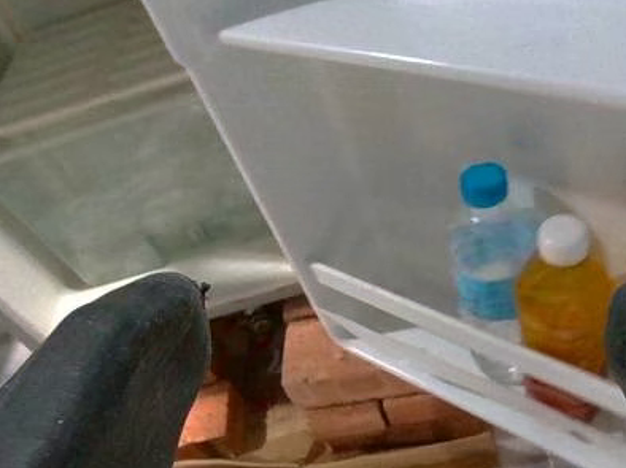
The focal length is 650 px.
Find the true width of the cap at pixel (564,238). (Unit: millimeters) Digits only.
31
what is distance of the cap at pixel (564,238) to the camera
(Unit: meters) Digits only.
0.395
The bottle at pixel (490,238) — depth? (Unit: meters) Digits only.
0.438
